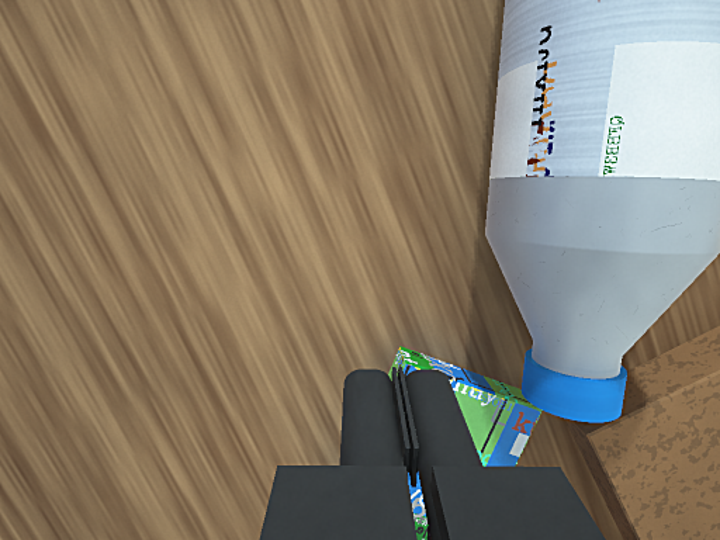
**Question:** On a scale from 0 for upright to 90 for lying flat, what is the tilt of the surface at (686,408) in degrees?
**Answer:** 90°.

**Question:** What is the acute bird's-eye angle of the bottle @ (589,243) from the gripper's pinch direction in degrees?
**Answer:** 89°.

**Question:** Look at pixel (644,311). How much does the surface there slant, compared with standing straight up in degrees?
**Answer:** 59°.

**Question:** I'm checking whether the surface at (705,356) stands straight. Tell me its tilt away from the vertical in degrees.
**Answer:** 0°.

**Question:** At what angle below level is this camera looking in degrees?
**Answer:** 80°.

